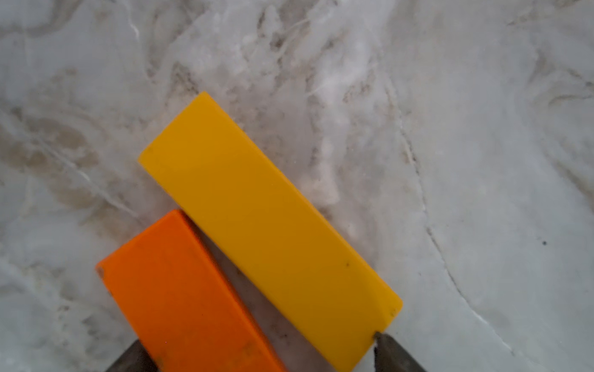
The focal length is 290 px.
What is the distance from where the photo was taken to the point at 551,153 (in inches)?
5.05

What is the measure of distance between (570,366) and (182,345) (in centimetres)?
14.7

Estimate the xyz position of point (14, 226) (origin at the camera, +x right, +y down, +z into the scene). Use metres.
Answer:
(-0.094, 0.012, 0.084)

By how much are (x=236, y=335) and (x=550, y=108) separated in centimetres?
14.6

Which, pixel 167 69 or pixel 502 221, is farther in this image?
pixel 502 221

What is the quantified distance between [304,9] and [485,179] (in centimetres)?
9.3

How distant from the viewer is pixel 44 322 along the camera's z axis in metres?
0.084

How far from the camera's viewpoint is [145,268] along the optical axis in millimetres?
78

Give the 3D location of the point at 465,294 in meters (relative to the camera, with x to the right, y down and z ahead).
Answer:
(0.063, 0.038, 0.117)

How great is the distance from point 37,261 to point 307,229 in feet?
0.294

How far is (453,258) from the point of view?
0.382ft

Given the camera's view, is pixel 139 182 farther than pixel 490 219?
No

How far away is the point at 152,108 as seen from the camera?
0.314 feet

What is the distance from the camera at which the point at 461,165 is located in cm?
12.0

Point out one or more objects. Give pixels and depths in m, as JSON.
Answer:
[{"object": "orange bar", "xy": [197, 321], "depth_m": 0.078}, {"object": "yellow bar", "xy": [259, 224], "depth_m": 0.084}]

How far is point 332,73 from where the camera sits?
111 mm

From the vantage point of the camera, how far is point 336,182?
0.109m
